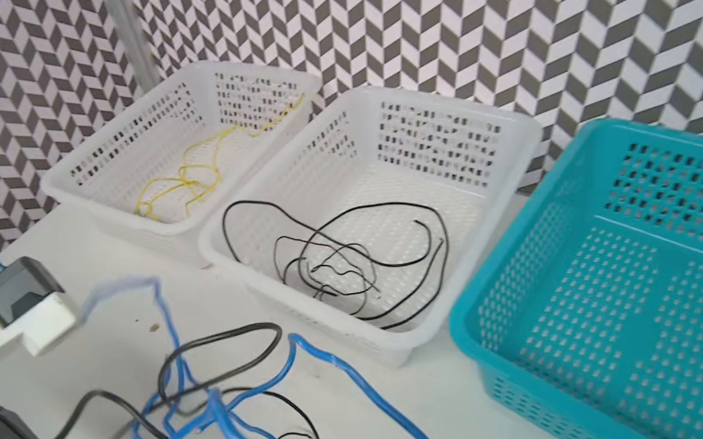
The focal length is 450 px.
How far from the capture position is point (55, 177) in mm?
576

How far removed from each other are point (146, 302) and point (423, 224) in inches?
14.82

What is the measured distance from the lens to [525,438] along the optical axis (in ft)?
1.332

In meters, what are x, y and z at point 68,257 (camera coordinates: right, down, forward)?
(-0.427, 0.056, 0.630)

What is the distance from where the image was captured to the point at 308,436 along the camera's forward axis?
0.423 metres

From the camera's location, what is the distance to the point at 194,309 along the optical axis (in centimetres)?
54.5

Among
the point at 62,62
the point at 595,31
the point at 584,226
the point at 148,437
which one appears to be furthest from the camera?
the point at 62,62

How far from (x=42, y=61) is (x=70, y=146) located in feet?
0.447

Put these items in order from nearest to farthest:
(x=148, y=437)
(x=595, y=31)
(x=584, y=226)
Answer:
1. (x=148, y=437)
2. (x=595, y=31)
3. (x=584, y=226)

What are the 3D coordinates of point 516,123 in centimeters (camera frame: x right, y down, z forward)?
(18.4, -10.0, 55.1)

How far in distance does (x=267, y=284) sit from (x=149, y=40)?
604mm

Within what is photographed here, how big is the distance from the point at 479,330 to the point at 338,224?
0.282 m

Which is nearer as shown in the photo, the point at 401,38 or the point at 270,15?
the point at 401,38

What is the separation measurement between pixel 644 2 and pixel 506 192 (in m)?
0.195

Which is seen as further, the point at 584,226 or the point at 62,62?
the point at 62,62

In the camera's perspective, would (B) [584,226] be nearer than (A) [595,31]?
No

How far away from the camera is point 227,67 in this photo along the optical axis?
28.88 inches

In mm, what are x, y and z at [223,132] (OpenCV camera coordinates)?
(-230, -143, 797)

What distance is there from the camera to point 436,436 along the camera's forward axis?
0.412 metres

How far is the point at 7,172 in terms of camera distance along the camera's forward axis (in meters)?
0.667

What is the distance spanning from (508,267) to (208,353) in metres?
0.335

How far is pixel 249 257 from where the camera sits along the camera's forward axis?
0.530m

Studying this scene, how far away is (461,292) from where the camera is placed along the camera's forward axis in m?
0.385
